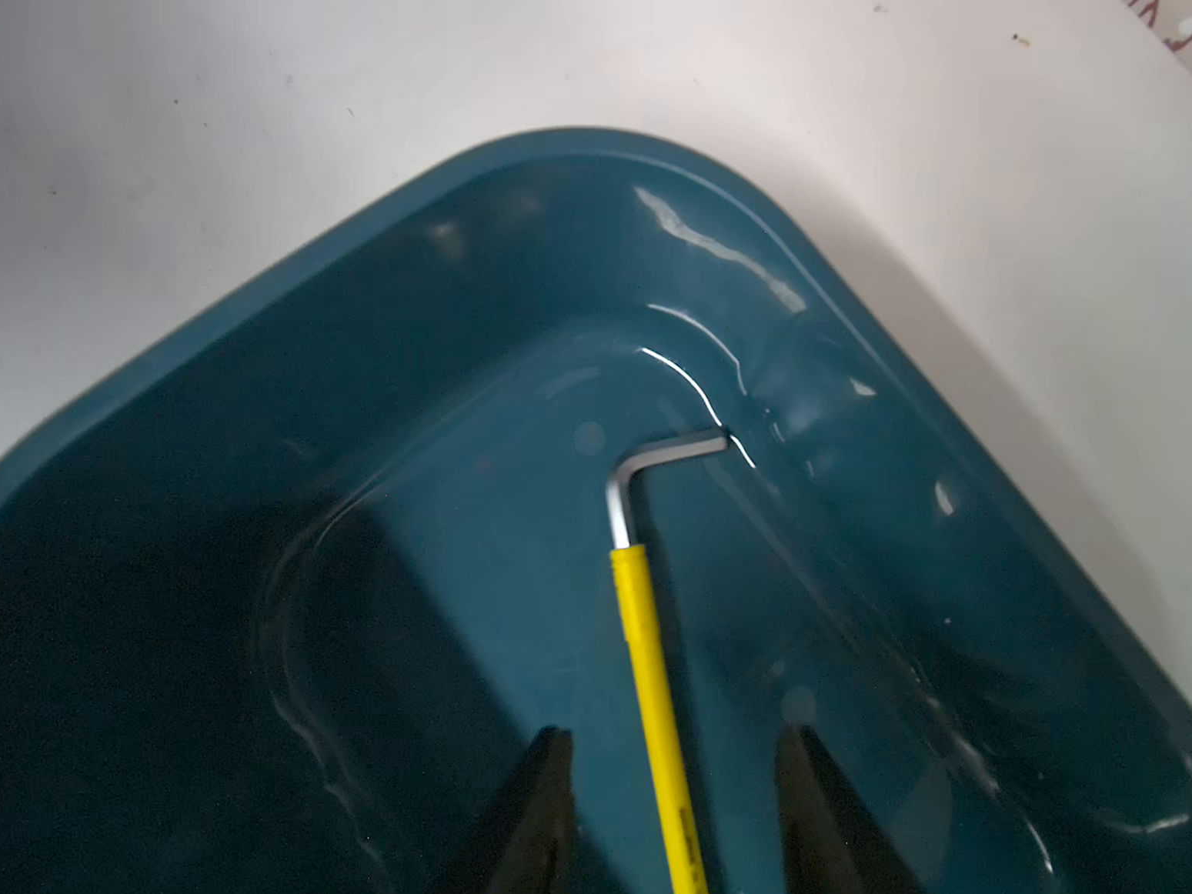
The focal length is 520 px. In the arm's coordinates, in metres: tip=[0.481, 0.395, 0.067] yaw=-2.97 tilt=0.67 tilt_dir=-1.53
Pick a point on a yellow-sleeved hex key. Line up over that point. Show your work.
Yellow-sleeved hex key: pixel (642, 624)
Spot straight below the gripper: (657, 700)
Offset right in the image ~ -0.005 m
Offset up in the image ~ 0.018 m
Image right, in the arm's axes = (cos(yaw), sin(yaw)) = (cos(-2.97), sin(-2.97)) = (-0.985, -0.171)
Image up, in the arm's axes = (-sin(yaw), cos(yaw)) = (0.171, -0.985)
Move = offset right * image right + offset up * image up = -0.005 * (-0.985, -0.171) + 0.018 * (0.171, -0.985) = (0.008, -0.017) m
New position = tip + move = (0.481, 0.395) + (0.008, -0.017) = (0.489, 0.378) m
Length of the move = sqrt(0.008**2 + (-0.017)**2) = 0.019 m
Lined up to begin with (within 0.02 m)? 0.019 < 0.02, so yes
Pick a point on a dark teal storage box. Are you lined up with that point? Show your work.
Dark teal storage box: pixel (171, 399)
Spot straight below the gripper: (657, 700)
Offset right in the image ~ -0.088 m
Offset up in the image ~ 0.057 m
Image right, in the arm's axes = (cos(yaw), sin(yaw)) = (cos(-2.97), sin(-2.97)) = (-0.985, -0.171)
Image up, in the arm's axes = (-sin(yaw), cos(yaw)) = (0.171, -0.985)
Move = offset right * image right + offset up * image up = -0.088 * (-0.985, -0.171) + 0.057 * (0.171, -0.985) = (0.096, -0.041) m
New position = tip + move = (0.481, 0.395) + (0.096, -0.041) = (0.577, 0.354) m
Length of the move = sqrt(0.096**2 + (-0.041)**2) = 0.104 m
Lined up (within 0.02 m)? 0.104 >= 0.02, so no
